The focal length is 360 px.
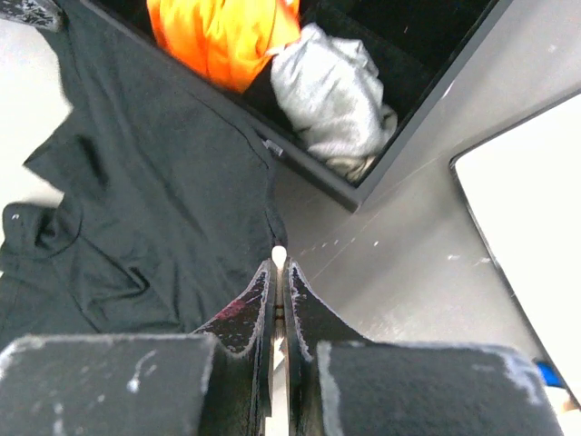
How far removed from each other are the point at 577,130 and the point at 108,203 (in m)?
0.321

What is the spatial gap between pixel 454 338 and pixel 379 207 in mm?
102

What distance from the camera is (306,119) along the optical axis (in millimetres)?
225

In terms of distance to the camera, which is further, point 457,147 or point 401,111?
point 457,147

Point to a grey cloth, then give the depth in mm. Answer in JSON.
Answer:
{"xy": [331, 94], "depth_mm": 216}

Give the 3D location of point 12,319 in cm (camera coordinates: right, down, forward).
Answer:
(-21.8, 7.7, 27.5)

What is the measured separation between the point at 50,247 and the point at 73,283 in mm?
33

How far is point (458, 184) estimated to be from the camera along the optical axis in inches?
8.99

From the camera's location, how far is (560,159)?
8.75 inches

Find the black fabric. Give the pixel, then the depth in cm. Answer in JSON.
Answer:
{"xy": [154, 200], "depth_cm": 24.3}

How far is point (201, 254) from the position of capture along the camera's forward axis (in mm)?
240

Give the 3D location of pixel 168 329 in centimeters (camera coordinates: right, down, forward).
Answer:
(-8.9, 7.9, 25.7)

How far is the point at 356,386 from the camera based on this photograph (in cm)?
3.2

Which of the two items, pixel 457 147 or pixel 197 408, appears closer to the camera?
pixel 197 408

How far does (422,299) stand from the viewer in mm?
243

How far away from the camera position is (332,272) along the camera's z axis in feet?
0.826

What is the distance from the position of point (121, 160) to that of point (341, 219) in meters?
0.157

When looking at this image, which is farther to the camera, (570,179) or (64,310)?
(64,310)

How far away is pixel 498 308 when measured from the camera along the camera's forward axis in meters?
0.237
